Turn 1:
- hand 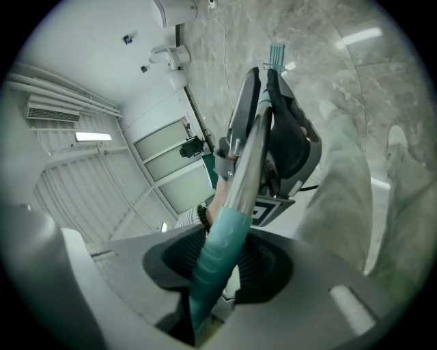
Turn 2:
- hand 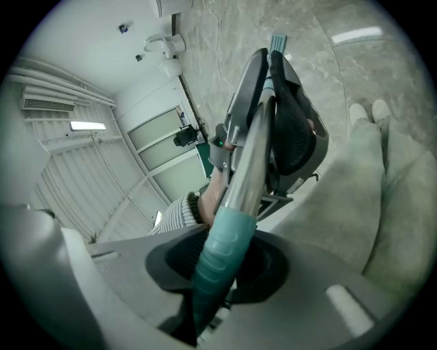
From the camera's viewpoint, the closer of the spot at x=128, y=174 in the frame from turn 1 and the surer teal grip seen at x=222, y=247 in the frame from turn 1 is the surer teal grip seen at x=222, y=247 in the frame from turn 1.
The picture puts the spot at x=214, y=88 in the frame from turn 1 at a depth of 1.388 m.
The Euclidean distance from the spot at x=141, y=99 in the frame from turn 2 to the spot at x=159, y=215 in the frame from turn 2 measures 3.883 m.
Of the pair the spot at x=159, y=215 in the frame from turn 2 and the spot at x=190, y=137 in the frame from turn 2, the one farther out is the spot at x=190, y=137 in the frame from turn 2.
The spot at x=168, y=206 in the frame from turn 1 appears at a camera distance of 3.940 m.
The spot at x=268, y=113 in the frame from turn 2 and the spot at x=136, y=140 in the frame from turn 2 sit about 4.399 m from each other.
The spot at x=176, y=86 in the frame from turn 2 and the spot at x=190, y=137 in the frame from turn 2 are 1.913 m apart.
